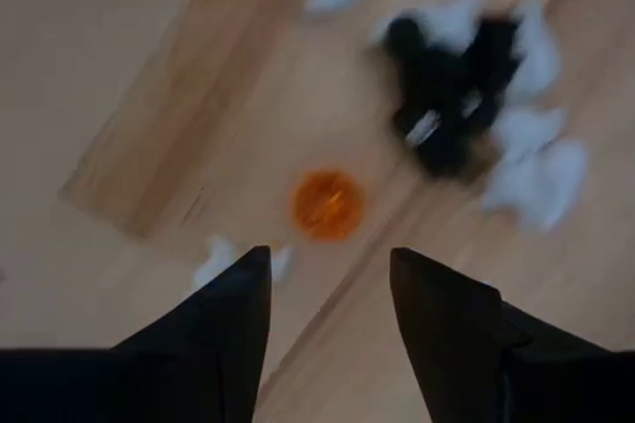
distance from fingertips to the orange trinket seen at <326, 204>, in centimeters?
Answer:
3.2 centimeters
